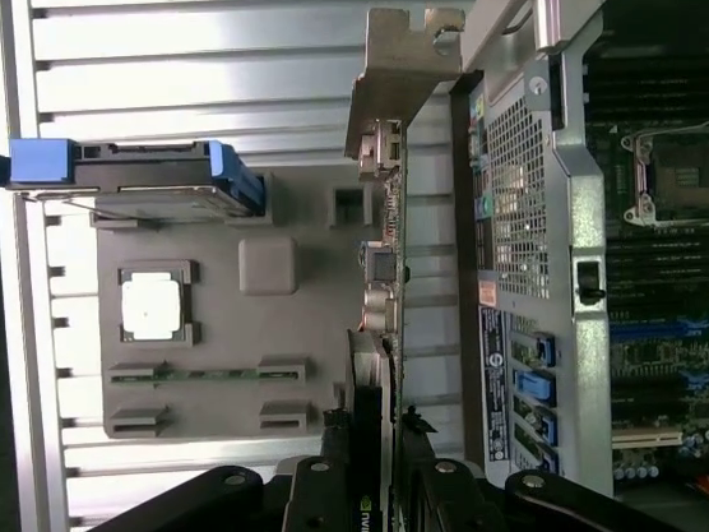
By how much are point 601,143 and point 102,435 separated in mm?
452

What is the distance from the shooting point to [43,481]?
397 mm

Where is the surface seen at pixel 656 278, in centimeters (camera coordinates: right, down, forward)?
(23.2, 1.0, 38.4)

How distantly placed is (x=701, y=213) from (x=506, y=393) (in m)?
0.204

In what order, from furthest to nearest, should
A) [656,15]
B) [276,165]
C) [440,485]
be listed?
[276,165] → [656,15] → [440,485]

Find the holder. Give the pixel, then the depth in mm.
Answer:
(218,403), 388 mm

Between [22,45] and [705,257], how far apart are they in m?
0.558

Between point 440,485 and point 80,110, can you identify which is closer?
point 440,485

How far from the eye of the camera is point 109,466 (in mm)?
396

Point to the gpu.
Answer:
(389, 237)

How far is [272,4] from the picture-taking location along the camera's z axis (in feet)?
1.288

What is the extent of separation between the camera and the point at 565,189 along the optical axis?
0.762 ft

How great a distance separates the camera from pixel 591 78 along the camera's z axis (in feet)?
1.243

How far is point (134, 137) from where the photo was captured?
1.291 ft

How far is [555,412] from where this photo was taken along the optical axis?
9.99 inches

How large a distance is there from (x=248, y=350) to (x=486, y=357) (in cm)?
18.4

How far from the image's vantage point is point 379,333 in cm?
15.2

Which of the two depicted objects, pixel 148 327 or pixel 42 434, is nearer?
pixel 148 327

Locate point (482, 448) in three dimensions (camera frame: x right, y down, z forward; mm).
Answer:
(99, 141, 386)
